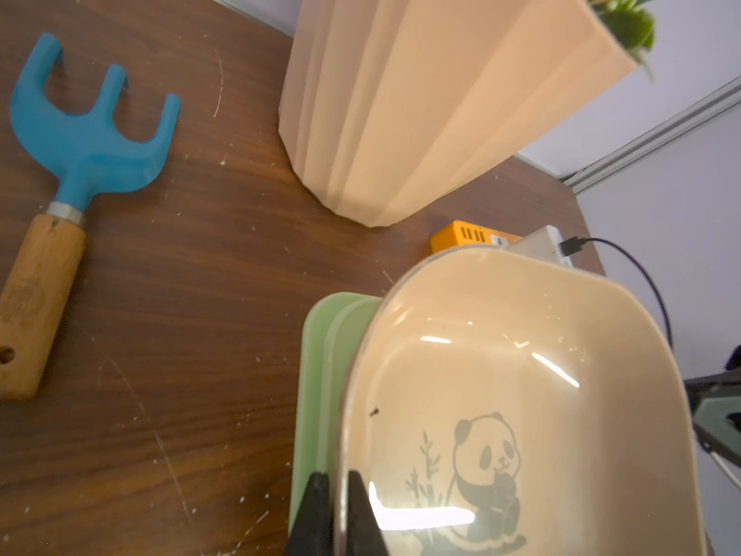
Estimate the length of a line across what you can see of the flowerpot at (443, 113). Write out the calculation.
True span ≈ 20.0 cm
Edges: (279, 113), (572, 113)
Span in pixels = 572 - 279 = 293 px
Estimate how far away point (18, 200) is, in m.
0.162
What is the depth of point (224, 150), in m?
0.240
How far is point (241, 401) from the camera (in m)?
0.188
